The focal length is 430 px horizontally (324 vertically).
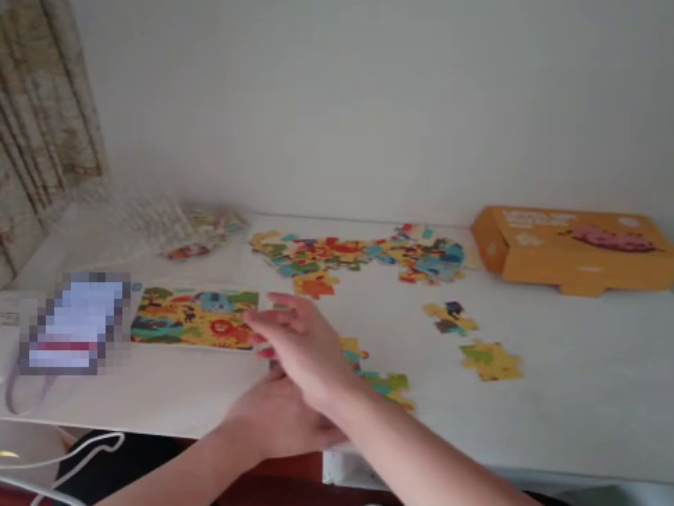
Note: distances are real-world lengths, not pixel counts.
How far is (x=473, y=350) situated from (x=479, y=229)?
26.9 centimetres

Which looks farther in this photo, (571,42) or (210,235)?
(571,42)

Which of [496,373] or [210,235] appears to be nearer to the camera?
[496,373]

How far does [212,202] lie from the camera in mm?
680

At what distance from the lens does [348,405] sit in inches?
13.07

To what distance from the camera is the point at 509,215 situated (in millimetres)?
715

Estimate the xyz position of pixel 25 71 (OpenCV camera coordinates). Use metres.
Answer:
(-0.335, -0.263, 0.431)

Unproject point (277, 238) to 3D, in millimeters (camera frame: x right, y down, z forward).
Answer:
(-93, -28, 656)

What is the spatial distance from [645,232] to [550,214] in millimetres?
123

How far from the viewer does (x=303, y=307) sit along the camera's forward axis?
0.431 meters

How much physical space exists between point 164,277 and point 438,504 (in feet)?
1.470

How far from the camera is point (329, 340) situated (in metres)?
0.382

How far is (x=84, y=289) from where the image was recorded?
0.466m

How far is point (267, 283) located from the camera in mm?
587

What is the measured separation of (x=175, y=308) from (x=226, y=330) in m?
0.082

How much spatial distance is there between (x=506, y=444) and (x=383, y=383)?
136mm

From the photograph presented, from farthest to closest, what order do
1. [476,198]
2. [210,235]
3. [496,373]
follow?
[476,198] > [210,235] > [496,373]

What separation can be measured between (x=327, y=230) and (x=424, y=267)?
16.1 centimetres

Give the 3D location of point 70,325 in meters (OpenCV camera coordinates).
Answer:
(-0.300, 0.108, 0.433)

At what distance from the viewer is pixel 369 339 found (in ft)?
1.784

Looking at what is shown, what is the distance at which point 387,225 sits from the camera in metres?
0.740

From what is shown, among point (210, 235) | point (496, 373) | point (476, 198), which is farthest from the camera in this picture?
point (476, 198)
